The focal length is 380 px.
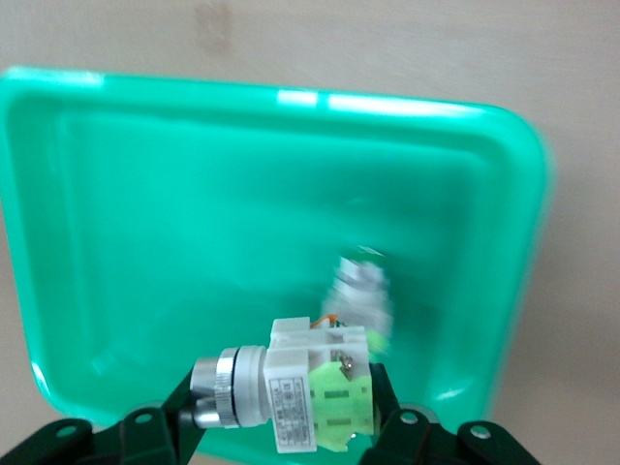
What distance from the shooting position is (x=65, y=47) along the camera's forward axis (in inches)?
9.59

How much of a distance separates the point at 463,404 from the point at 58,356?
0.32 m

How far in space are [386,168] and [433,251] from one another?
0.06m

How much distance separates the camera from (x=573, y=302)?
22.9cm

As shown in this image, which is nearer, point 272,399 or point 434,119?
point 272,399

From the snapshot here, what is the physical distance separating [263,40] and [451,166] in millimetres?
133

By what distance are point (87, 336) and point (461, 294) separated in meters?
0.31

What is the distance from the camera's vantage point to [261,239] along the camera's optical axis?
26.4 centimetres

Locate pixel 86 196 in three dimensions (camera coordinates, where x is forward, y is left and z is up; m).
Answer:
(0.282, 0.171, 0.031)

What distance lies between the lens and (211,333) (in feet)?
0.98

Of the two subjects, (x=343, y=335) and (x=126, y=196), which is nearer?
(x=343, y=335)

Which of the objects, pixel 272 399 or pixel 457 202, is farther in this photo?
pixel 457 202

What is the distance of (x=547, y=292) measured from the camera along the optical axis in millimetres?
231

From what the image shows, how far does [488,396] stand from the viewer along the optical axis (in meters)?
0.24

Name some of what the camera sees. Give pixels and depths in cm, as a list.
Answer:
- green tray [145, 195]: 27.1 cm
- green button [316, 398]: 13.0 cm

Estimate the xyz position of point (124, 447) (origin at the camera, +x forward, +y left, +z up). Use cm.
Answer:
(9.7, 4.9, -5.5)

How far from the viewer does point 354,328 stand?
0.479 feet

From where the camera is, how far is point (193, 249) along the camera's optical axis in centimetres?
27.8
